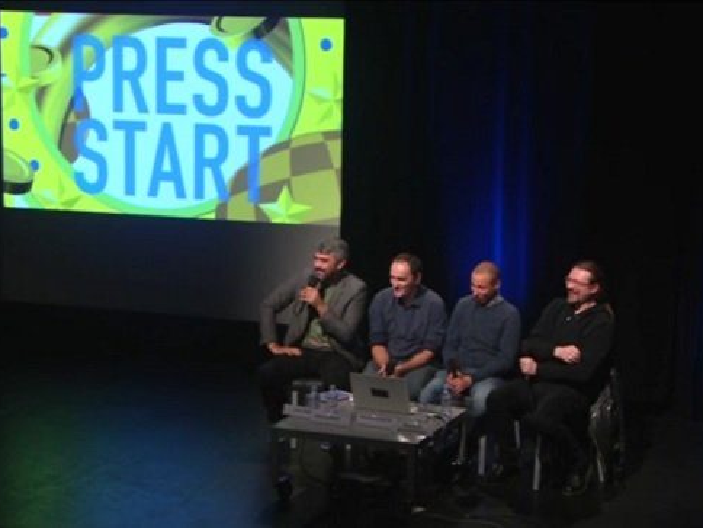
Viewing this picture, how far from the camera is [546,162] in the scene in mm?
7360

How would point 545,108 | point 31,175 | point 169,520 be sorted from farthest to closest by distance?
point 31,175 > point 545,108 > point 169,520

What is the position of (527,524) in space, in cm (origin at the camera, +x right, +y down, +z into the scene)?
(71, 104, 553)

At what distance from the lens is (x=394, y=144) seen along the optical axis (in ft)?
25.2

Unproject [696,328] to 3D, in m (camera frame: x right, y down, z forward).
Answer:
(1.80, 0.33, 7.19)

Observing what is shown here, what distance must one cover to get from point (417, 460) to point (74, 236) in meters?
3.87

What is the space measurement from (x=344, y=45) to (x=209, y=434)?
7.69ft

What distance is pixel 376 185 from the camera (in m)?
7.72

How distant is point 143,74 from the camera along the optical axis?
8152mm

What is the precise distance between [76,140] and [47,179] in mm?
362

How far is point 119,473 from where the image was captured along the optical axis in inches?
240

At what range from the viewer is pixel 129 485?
19.5ft

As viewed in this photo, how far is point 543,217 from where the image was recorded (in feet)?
24.3

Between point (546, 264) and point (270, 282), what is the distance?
1686 millimetres

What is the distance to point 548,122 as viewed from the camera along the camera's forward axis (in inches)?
288

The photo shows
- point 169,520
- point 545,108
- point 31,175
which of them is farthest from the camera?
point 31,175

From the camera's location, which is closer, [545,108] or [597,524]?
[597,524]

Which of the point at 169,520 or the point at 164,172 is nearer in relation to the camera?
the point at 169,520

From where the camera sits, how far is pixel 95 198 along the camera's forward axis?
8.44 m

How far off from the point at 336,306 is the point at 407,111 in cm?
146

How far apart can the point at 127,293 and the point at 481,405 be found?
3146 mm

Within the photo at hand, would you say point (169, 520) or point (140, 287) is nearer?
point (169, 520)

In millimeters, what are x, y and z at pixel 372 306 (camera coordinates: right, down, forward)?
(102, 204, 6637)
